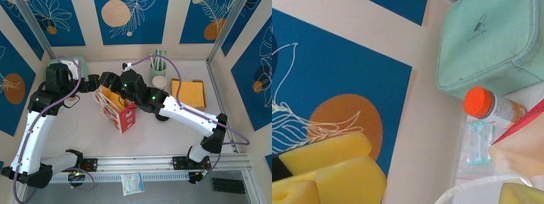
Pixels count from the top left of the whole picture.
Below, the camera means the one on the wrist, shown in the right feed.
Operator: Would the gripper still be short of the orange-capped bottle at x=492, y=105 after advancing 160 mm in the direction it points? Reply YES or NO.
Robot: YES
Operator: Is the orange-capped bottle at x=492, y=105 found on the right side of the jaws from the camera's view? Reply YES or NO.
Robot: YES
